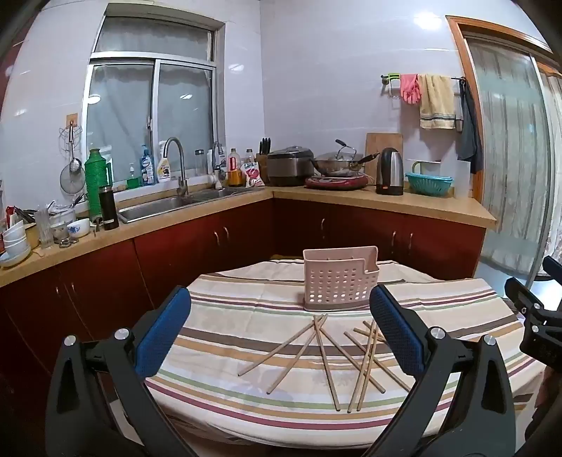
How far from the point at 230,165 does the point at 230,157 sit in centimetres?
5.8

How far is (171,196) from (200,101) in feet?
2.84

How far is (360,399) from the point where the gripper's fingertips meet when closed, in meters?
0.31

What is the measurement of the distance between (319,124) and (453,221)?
1201 millimetres

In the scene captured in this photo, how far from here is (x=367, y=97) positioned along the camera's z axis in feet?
3.92

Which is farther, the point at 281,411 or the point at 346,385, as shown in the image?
the point at 346,385

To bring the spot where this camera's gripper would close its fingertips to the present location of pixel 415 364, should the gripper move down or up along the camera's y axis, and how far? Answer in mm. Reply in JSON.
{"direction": "down", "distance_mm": 18}

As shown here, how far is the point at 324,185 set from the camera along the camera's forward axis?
1.11 metres

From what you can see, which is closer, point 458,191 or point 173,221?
point 173,221

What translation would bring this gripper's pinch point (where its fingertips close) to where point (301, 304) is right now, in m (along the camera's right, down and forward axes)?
(0.053, 0.165, 0.405)

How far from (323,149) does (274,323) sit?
1382mm

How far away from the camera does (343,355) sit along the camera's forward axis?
36.2 centimetres

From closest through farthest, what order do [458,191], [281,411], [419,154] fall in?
1. [281,411]
2. [458,191]
3. [419,154]

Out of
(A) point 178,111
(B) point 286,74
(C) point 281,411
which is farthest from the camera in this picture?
(B) point 286,74

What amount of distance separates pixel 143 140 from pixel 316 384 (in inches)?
63.73

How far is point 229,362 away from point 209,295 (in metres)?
0.26

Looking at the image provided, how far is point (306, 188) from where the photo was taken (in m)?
1.22

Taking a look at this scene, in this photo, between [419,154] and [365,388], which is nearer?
[365,388]

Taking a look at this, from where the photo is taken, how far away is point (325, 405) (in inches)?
10.22

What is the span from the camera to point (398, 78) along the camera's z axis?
968mm

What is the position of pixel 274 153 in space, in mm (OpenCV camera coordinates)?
(-37, -456, 1281)

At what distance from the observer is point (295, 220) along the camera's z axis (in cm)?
116.8

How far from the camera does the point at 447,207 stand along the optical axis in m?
0.70

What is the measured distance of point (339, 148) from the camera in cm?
145.3

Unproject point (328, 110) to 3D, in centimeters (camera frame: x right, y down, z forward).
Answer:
(35.1, -86.8, 141.6)

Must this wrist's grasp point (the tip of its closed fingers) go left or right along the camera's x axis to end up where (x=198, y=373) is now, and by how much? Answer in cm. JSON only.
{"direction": "left", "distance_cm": 15.6}

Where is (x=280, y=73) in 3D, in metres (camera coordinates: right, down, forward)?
(-0.004, -1.355, 1.557)
